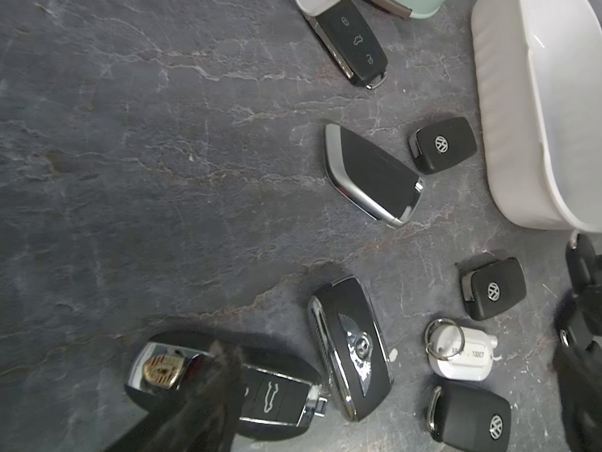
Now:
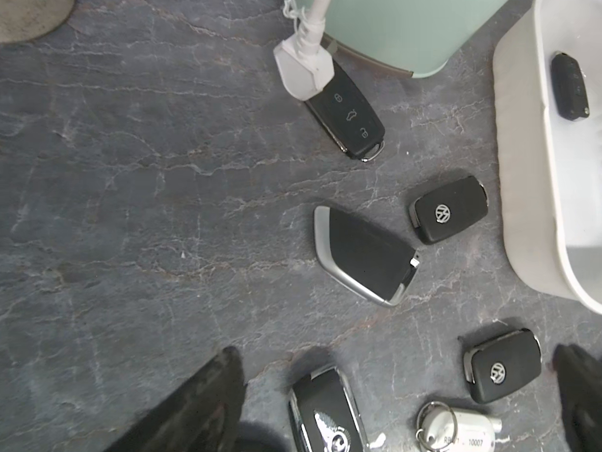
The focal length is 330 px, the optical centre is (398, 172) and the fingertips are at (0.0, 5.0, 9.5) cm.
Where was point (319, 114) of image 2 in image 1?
[326, 36]
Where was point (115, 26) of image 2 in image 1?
out of view
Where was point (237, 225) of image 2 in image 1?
[247, 135]
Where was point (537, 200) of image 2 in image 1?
[523, 131]
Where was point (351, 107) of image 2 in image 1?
[357, 33]
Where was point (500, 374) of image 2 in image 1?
[496, 292]
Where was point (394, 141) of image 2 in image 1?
[391, 77]
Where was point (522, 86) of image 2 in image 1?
[505, 33]
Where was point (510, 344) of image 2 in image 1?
[502, 267]
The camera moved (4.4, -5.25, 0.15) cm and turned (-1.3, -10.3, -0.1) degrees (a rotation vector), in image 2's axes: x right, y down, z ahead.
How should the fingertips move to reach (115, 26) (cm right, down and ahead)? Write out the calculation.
Match in image 1: out of view, so can't triangulate
Depth by eye ≈ 18.5 cm
Right of the camera ≈ -15.9 cm
Down from the camera ≈ -7.7 cm
From the fingertips = (right, down, depth) − fingertips = (-15.9, -7.7, 18.5) − (0.0, 5.0, 9.5) = (-15.9, -12.7, 9.0) cm
Between the fingers? no
